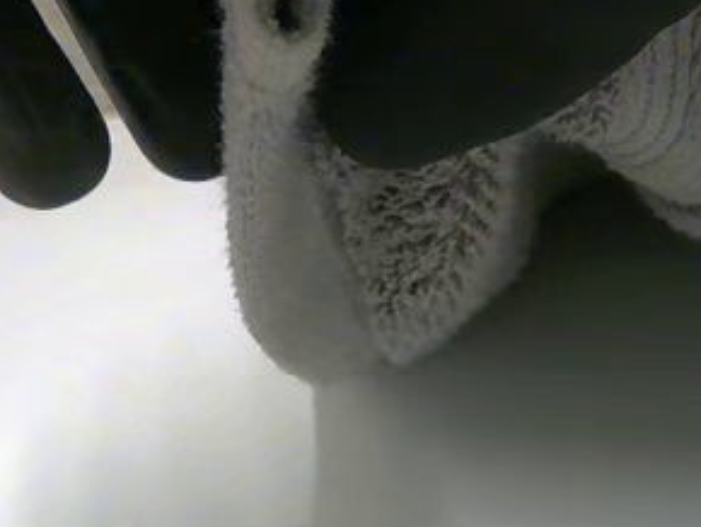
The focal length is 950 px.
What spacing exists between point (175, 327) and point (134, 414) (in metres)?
0.052

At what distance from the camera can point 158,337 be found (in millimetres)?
350

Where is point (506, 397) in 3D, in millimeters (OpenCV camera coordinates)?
(42, 36, 264)

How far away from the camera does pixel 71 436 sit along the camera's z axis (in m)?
0.305

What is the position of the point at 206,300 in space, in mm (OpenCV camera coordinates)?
(-56, 14, 366)

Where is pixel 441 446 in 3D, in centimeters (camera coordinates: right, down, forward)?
(2.3, 4.7, 25.3)

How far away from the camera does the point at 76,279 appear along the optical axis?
416 millimetres

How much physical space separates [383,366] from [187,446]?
63mm

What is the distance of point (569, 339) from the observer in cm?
27.9

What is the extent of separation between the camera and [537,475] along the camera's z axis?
235 mm

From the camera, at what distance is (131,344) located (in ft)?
1.146

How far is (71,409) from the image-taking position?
1.047 feet

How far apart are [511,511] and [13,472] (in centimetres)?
15.8

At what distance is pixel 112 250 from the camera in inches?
17.17

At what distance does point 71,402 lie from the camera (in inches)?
12.75
